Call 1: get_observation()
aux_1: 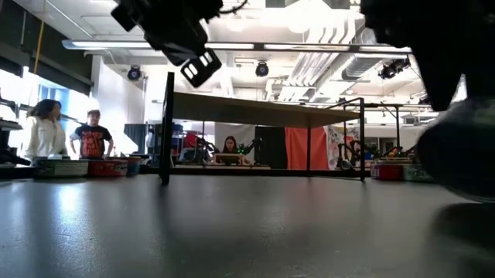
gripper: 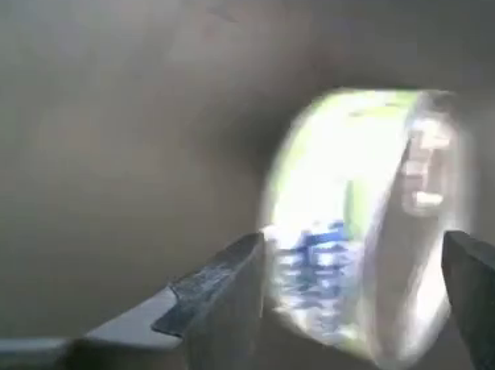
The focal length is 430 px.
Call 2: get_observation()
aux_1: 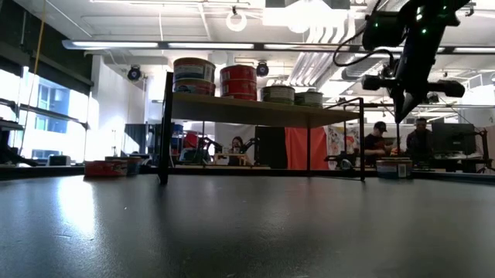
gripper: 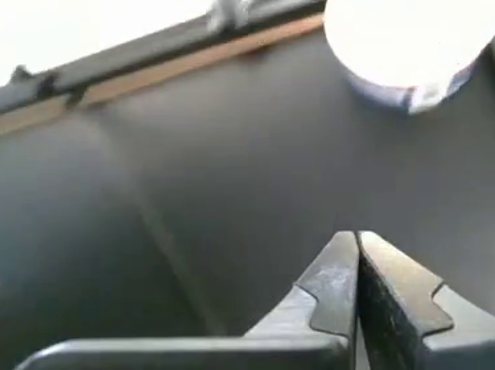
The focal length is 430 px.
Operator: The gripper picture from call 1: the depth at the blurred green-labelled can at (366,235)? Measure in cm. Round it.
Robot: 11
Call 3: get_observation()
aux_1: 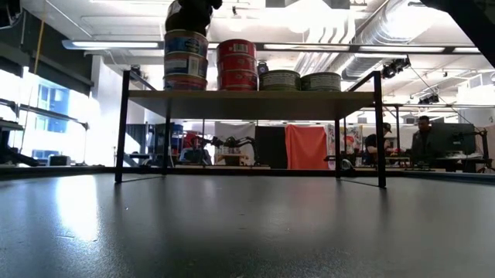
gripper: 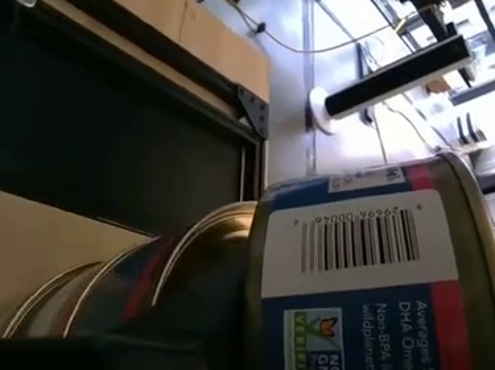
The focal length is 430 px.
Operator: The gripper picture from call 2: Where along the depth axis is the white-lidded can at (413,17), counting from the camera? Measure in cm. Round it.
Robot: 21
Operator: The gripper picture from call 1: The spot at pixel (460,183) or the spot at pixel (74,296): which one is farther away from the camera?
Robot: spot at pixel (74,296)
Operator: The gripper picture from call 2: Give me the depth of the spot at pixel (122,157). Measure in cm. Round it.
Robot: 29
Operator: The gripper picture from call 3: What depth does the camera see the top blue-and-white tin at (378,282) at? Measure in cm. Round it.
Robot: 7
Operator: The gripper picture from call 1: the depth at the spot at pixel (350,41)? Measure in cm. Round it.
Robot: 17
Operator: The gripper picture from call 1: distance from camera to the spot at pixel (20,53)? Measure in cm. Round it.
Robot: 19
